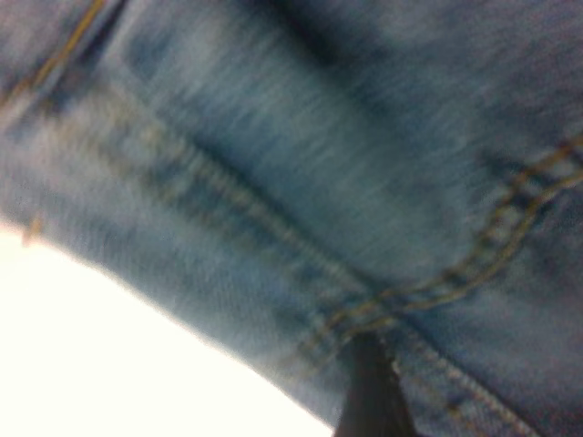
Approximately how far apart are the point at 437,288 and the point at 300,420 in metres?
0.067

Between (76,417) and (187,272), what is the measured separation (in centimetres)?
7.5

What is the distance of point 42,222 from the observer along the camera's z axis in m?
0.149

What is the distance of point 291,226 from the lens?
135 mm

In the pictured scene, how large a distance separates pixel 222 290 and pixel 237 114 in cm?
4.4

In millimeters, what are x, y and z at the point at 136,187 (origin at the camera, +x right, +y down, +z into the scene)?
(-37, -9, 136)

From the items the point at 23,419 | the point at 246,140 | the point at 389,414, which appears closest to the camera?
the point at 389,414

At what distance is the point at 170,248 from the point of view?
0.139 m

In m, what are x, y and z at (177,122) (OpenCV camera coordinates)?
(-0.026, -0.024, 0.133)

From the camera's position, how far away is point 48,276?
0.160 m

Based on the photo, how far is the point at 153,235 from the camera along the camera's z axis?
0.139 metres

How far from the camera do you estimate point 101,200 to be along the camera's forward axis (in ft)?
0.461

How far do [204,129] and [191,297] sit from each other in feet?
0.140

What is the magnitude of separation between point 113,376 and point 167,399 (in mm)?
18

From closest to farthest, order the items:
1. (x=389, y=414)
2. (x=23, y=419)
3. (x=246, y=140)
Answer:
(x=389, y=414) < (x=246, y=140) < (x=23, y=419)

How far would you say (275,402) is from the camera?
0.168 metres

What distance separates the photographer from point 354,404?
0.094m

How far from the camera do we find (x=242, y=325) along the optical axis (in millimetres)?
142

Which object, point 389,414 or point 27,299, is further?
point 27,299

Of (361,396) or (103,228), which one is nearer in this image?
(361,396)

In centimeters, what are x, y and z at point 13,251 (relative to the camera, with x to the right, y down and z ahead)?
(-7.7, 0.8, 15.8)

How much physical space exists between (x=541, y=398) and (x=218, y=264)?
82 mm

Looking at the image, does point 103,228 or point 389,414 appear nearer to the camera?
point 389,414
